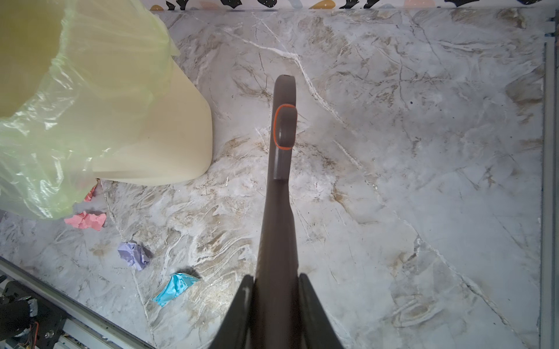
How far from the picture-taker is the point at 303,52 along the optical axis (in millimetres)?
423

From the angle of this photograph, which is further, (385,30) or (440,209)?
(385,30)

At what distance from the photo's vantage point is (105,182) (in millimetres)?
471

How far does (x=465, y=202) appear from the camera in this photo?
29.7 centimetres

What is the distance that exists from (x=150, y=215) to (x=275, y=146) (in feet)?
1.303

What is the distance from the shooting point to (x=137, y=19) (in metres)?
0.216

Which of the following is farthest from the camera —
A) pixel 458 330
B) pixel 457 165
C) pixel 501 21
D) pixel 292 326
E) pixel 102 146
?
pixel 501 21

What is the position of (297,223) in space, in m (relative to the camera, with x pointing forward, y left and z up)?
(0.346, -0.039, -0.083)

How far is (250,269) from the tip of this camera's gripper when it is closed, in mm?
280

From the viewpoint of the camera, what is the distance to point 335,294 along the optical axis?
0.310m

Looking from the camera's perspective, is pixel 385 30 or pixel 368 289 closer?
pixel 368 289

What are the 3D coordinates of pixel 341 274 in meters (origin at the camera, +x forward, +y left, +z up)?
(0.314, -0.106, -0.151)

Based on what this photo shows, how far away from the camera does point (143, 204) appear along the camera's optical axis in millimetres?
431

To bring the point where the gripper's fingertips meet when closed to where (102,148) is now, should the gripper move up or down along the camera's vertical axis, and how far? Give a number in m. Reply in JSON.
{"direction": "up", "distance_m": 0.074}

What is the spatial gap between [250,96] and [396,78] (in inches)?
11.29

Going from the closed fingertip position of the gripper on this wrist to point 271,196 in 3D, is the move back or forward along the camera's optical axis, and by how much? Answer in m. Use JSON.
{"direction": "forward", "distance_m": 0.035}

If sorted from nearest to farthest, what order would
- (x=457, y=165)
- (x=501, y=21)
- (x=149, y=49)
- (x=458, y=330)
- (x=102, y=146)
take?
(x=102, y=146)
(x=149, y=49)
(x=458, y=330)
(x=457, y=165)
(x=501, y=21)

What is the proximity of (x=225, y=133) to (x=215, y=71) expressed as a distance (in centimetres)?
15.6

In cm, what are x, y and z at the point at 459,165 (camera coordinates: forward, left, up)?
(31.0, -29.1, 1.2)

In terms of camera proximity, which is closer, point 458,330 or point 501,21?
point 458,330

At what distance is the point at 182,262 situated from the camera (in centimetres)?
38.0

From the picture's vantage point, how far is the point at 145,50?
21.7 centimetres

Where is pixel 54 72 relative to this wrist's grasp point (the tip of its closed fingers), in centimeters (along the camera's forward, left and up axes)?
(6.0, 17.3, 12.5)

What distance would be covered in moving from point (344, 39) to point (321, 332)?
1.576ft

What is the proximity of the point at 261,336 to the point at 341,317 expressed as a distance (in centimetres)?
29.9

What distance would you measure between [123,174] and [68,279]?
344mm

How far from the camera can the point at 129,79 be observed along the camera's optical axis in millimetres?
203
